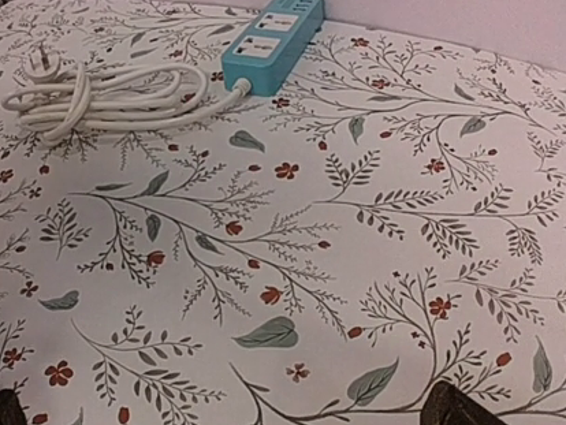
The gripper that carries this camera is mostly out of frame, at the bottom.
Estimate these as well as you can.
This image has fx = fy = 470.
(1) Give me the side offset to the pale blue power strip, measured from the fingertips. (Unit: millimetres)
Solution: Right: 42 millimeters.
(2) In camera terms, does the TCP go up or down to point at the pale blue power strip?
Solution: Up.
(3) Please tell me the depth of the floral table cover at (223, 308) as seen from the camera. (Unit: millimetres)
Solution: 258 millimeters.
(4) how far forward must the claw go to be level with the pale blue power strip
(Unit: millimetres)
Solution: 335 millimeters.
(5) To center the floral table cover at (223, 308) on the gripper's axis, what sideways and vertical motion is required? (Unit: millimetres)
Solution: Right: 3 millimeters, then down: 87 millimeters.
